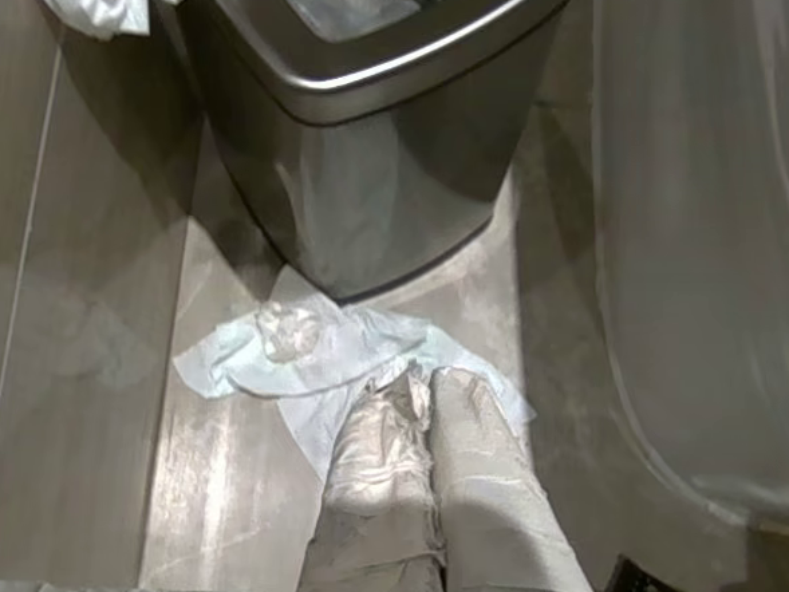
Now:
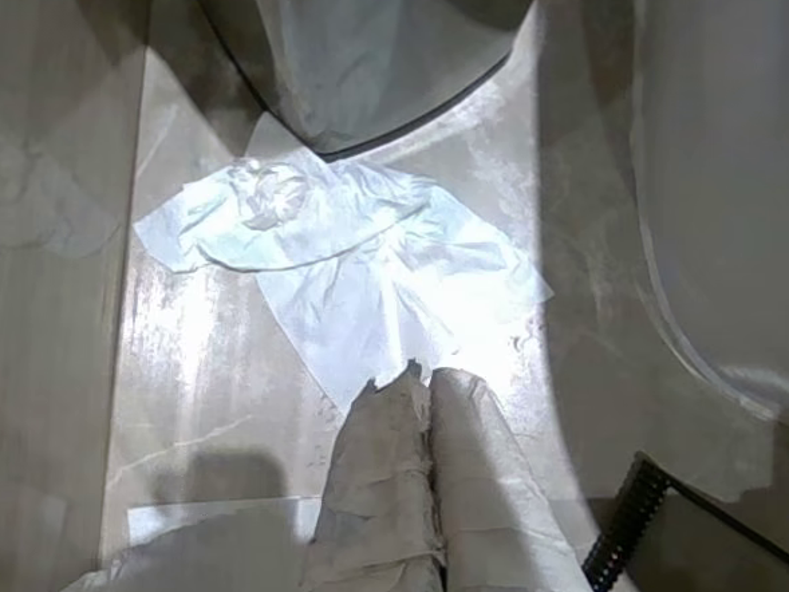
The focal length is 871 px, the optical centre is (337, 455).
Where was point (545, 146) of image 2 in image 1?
[524, 292]
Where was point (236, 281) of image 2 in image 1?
[259, 407]
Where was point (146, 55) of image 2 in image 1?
[188, 223]
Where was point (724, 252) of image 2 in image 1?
[677, 372]
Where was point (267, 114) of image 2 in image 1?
[288, 267]
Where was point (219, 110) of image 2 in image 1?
[247, 266]
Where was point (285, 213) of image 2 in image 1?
[303, 347]
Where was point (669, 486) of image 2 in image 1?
[649, 584]
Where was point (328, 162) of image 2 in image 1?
[340, 306]
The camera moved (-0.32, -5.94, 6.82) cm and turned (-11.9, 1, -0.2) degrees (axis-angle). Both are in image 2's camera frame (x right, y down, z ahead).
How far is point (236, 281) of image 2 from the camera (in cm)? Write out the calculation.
In image 1: (259, 407)
Lens distortion: small
Corrected for the turn = (259, 407) rotated by (11.9, -1, 0.2) degrees = (241, 220)
Shift in y = 220 - 281 = -61 px
Pixels from centre = 220 - 455 = -235 px
Depth = (focal length · move down - pixels from centre · move ahead) / shift = (871 · (-5.94) - (-235) · 6.82) / (-61) = (-5173.74 - (-1602.7)) / (-61) = -3571.04 / (-61) = 58.5 cm
